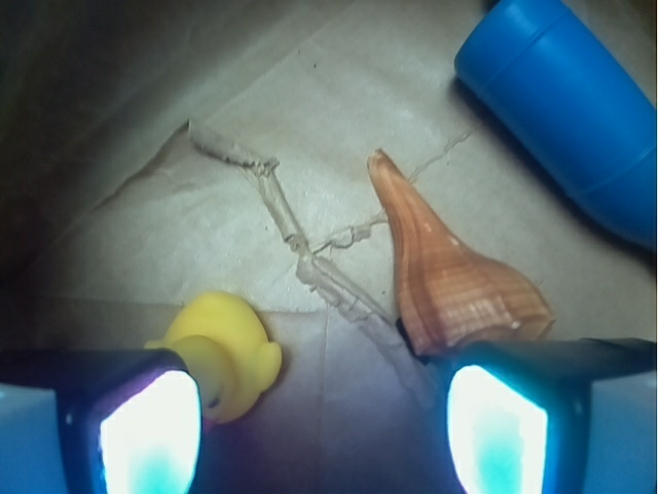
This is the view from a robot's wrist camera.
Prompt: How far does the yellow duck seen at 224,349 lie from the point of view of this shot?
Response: 3.4 inches

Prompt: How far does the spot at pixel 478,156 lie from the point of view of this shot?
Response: 4.2 inches

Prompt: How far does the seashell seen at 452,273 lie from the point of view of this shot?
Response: 3.2 inches

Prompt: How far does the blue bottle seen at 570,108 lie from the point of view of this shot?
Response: 3.3 inches

